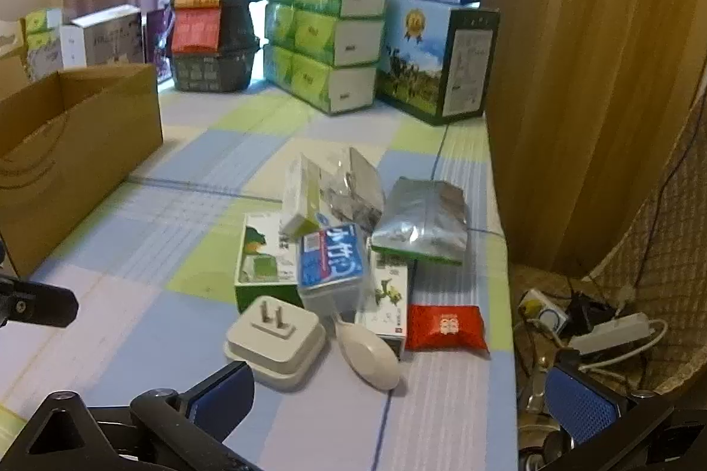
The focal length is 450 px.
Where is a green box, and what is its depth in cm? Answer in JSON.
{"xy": [264, 263], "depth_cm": 37.0}
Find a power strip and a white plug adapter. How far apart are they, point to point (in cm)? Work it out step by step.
Power strip: at (609, 332), depth ~ 71.5 cm
White plug adapter: at (274, 340), depth ~ 30.7 cm
Difference across the image ~ 46.2 cm
Depth difference = 71.5 - 30.7 = 40.8 cm
Total distance = sqrt(difference across the image**2 + depth difference**2) = sqrt(46.2**2 + 40.8**2) = 61.6 cm
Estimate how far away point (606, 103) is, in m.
0.820
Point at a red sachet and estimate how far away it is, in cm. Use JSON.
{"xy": [445, 326], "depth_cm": 34.8}
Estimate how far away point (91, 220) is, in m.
0.440
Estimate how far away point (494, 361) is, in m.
0.349
